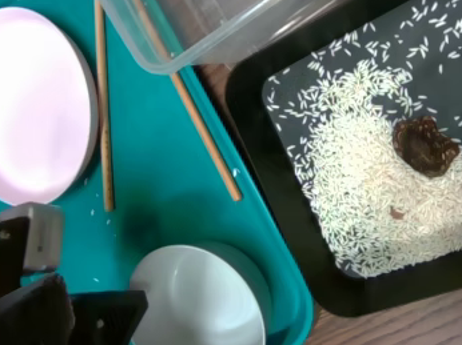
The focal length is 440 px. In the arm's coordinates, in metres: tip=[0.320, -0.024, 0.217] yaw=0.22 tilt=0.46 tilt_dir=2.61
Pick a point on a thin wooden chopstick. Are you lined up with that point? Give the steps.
Thin wooden chopstick: at (203, 131)
Where the gripper would land: (386, 156)
Gap right in the image ≈ -0.144 m
Gap up in the image ≈ 0.013 m
Image right, in the arm's axes = (cos(yaw), sin(yaw)) = (cos(0.22), sin(0.22)) = (0.976, 0.218)
Image up, in the arm's axes = (-sin(yaw), cos(yaw)) = (-0.218, 0.976)
Move = gap right * image right + gap up * image up = -0.144 * (0.976, 0.218) + 0.013 * (-0.218, 0.976) = (-0.143, -0.019) m
Goal = tip + move = (0.320, -0.024) + (-0.143, -0.019) = (0.177, -0.043) m
Length of the move = sqrt((-0.143)^2 + (-0.019)^2) = 0.144 m
Lined up (within 0.02 m)? 0.144 >= 0.02, so no
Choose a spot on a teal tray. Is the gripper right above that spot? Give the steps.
Teal tray: at (176, 209)
Where the gripper would land: (386, 156)
Gap right in the image ≈ -0.173 m
Gap up in the image ≈ -0.056 m
Image right, in the arm's axes = (cos(yaw), sin(yaw)) = (cos(0.22), sin(0.22)) = (0.976, 0.218)
Image up, in the arm's axes = (-sin(yaw), cos(yaw)) = (-0.218, 0.976)
Move = gap right * image right + gap up * image up = -0.173 * (0.976, 0.218) + (-0.056) * (-0.218, 0.976) = (-0.157, -0.092) m
Goal = tip + move = (0.320, -0.024) + (-0.157, -0.092) = (0.163, -0.116) m
Length of the move = sqrt((-0.157)^2 + (-0.092)^2) = 0.182 m
Lined up (within 0.02 m)? 0.182 >= 0.02, so no
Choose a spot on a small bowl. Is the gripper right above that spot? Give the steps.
Small bowl: at (200, 336)
Where the gripper would land: (386, 156)
Gap right in the image ≈ -0.151 m
Gap up in the image ≈ -0.165 m
Image right, in the arm's axes = (cos(yaw), sin(yaw)) = (cos(0.22), sin(0.22)) = (0.976, 0.218)
Image up, in the arm's axes = (-sin(yaw), cos(yaw)) = (-0.218, 0.976)
Move = gap right * image right + gap up * image up = -0.151 * (0.976, 0.218) + (-0.165) * (-0.218, 0.976) = (-0.111, -0.194) m
Goal = tip + move = (0.320, -0.024) + (-0.111, -0.194) = (0.209, -0.218) m
Length of the move = sqrt((-0.111)^2 + (-0.194)^2) = 0.224 m
Lined up (within 0.02 m)? 0.224 >= 0.02, so no
